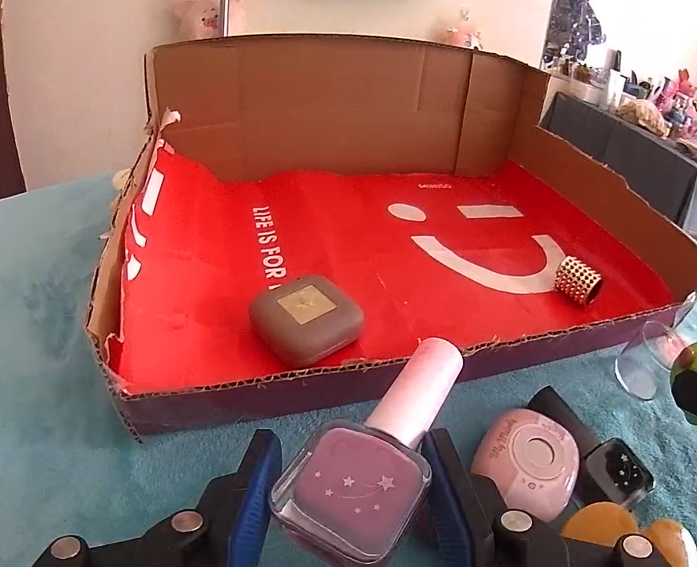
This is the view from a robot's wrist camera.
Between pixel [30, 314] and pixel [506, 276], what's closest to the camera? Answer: Pixel [30, 314].
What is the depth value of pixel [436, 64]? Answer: Depth: 349 millimeters.
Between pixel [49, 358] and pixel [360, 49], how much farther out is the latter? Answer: Estimated 135 millimeters.
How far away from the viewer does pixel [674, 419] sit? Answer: Roughly 189 millimeters from the viewpoint.
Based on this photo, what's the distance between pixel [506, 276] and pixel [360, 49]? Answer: Best guess: 227 millimeters.
